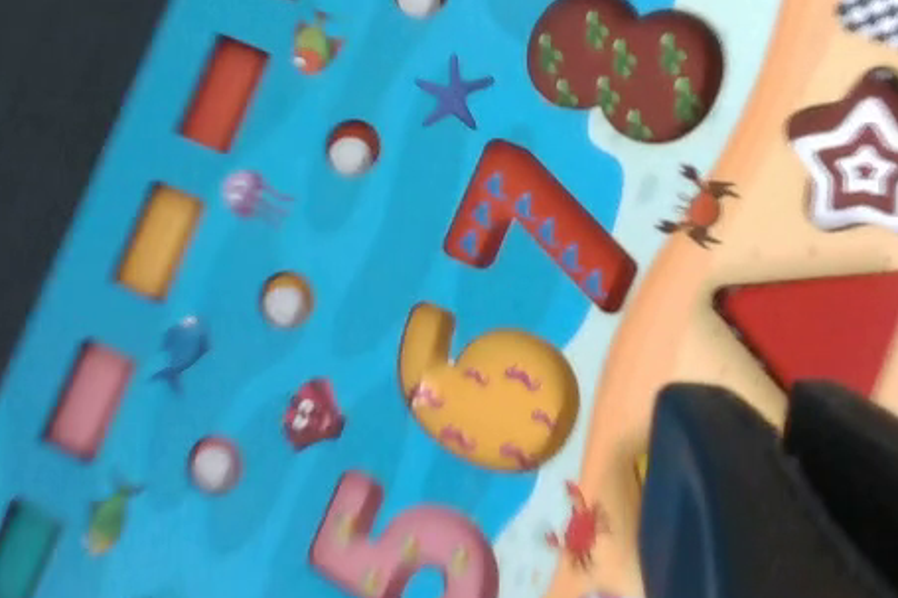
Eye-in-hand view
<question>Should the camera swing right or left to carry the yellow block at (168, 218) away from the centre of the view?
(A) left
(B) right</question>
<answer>(B)</answer>
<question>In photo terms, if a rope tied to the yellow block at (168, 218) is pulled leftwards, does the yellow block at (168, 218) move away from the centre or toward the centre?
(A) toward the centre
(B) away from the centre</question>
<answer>(B)</answer>
